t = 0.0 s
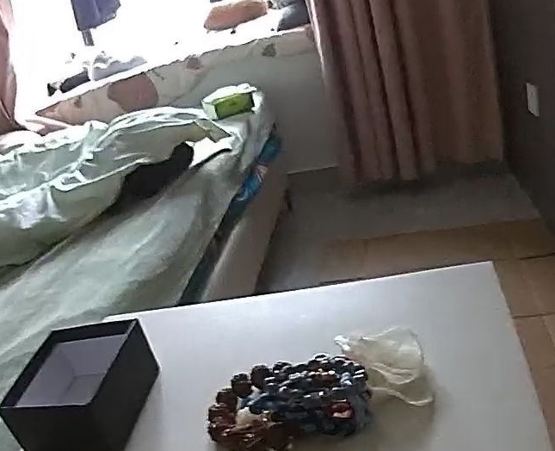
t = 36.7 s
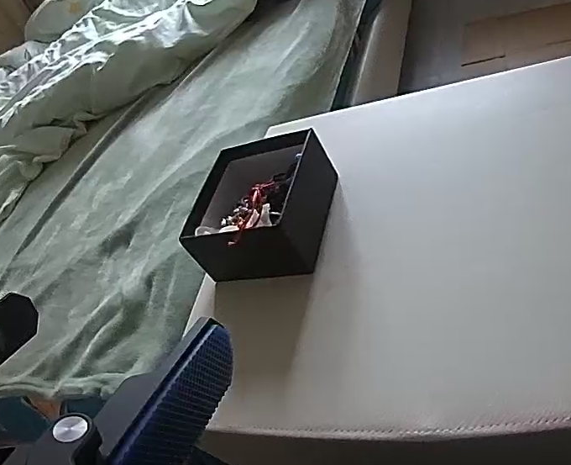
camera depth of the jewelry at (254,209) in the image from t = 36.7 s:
0.43 metres
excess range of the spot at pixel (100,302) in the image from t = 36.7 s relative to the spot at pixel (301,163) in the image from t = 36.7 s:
0.13 metres
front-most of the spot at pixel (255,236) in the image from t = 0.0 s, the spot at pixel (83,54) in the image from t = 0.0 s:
The spot at pixel (255,236) in the image from t = 0.0 s
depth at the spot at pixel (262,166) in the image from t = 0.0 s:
1.58 metres
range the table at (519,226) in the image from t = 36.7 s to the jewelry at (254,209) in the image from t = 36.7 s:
0.21 metres
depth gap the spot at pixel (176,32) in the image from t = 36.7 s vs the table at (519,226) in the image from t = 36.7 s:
0.58 metres
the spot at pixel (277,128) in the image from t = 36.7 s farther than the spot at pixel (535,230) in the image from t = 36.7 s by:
0.28 metres
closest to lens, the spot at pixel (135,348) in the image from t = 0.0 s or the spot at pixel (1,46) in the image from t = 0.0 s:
The spot at pixel (135,348) in the image from t = 0.0 s
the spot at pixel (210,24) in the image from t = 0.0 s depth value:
2.50 metres
